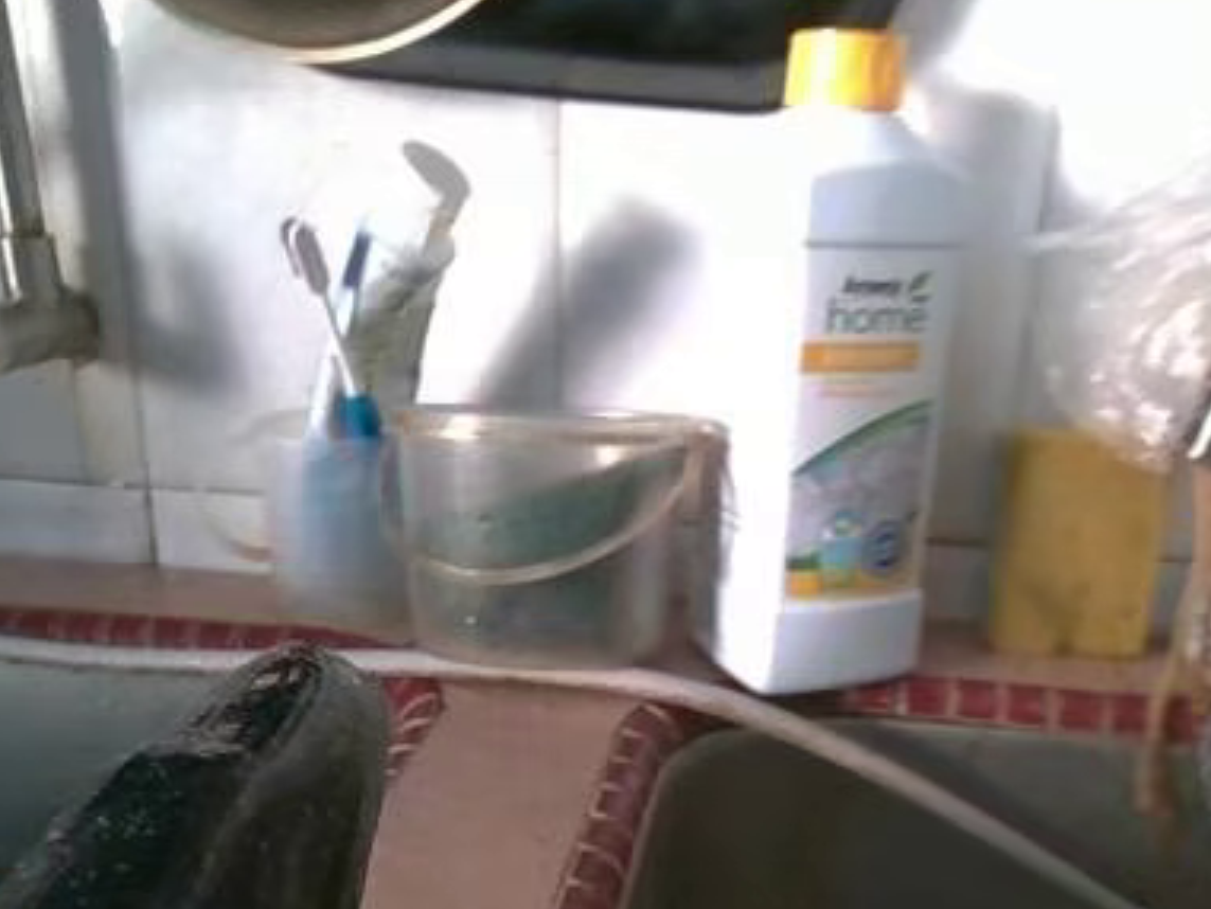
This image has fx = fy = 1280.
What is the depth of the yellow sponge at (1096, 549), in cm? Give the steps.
Physical size ≈ 6.4 cm
Edges: (1001, 535), (1161, 560)
Size in the image = √((1161 - 1001)² + (560 - 535)²) = 162 px
Depth = focal length × physical size / size in the image = 1280 × 6.4 / 162 = 50.6 cm
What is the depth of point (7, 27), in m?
0.493
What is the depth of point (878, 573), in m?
0.469
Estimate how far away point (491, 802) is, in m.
0.396
